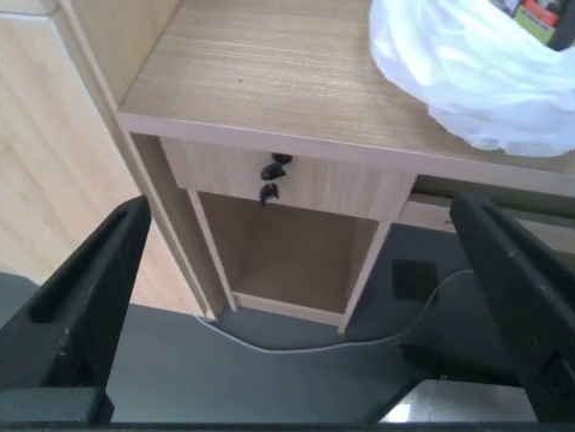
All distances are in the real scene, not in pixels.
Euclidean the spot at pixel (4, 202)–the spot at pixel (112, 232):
62.2 centimeters
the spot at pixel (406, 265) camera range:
108.5 centimeters
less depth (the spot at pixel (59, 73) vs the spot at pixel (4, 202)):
the spot at pixel (59, 73)
